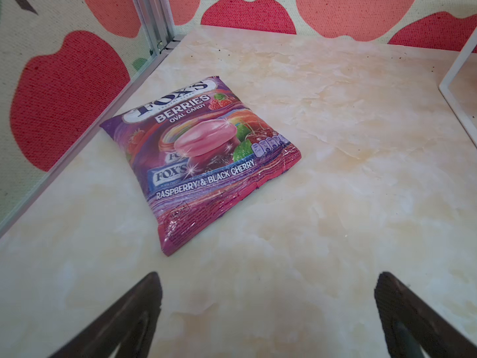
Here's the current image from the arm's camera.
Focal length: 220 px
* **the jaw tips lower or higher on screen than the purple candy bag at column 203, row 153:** lower
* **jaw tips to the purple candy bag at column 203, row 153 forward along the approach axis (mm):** 98
